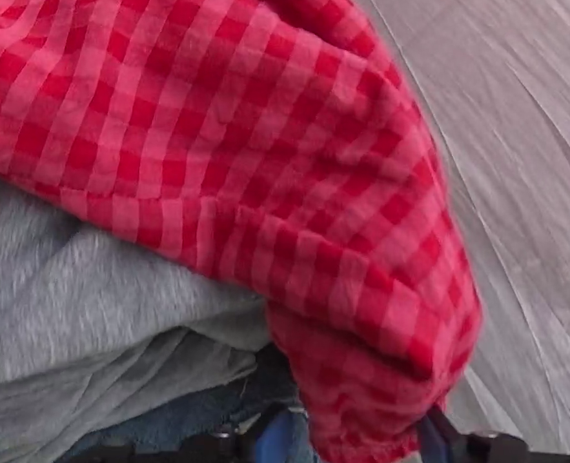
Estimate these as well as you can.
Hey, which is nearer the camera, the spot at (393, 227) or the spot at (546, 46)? Pretty sure it's the spot at (393, 227).
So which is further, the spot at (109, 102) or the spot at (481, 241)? The spot at (481, 241) is farther.
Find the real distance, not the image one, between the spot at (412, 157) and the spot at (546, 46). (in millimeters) That's roughly 217 millimeters.
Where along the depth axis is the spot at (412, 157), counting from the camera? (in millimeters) Depth: 135 millimeters.
